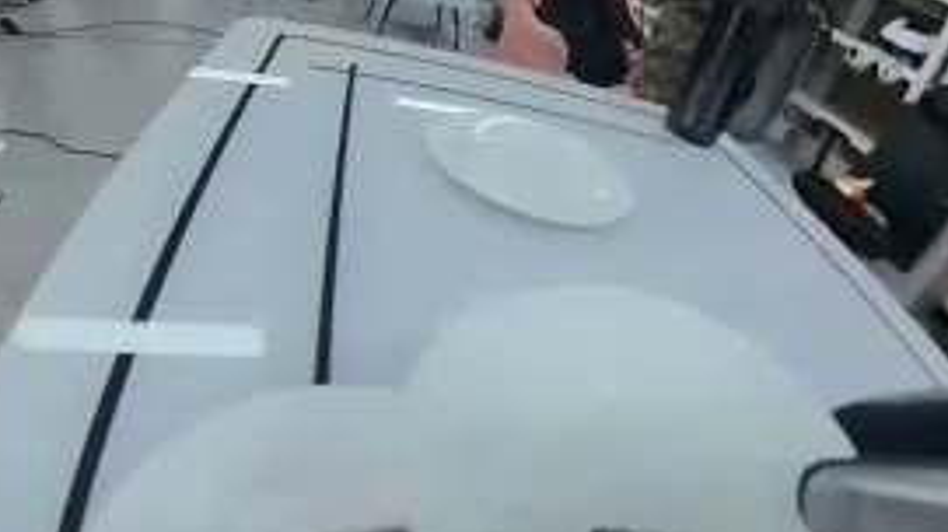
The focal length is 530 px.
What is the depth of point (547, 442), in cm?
12.5
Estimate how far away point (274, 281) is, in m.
0.226
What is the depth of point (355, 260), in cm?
25.2
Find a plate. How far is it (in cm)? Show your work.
Location: (533, 169)
Endpoints: (427, 133), (630, 201)
Size in pixels = sqrt((630 - 427)**2 + (201 - 133)**2) = 214 px
True size ~ 15.3 cm
Depth = focal length * true size / size in pixels = 530 * 15.3 / 214 = 37.9 cm
